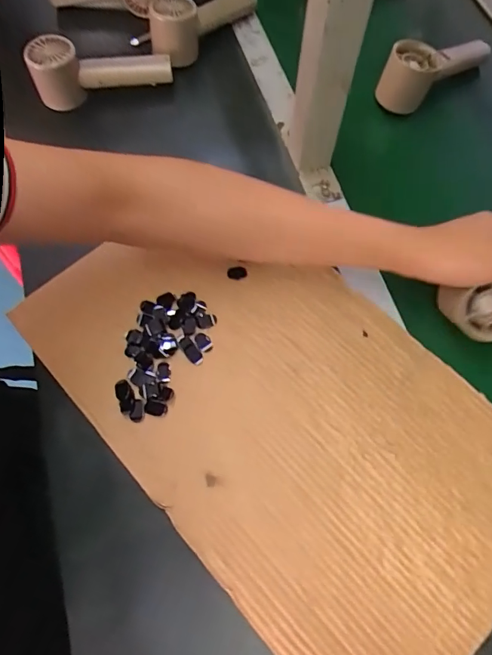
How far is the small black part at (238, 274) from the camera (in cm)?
47.1
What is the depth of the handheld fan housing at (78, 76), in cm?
55.9
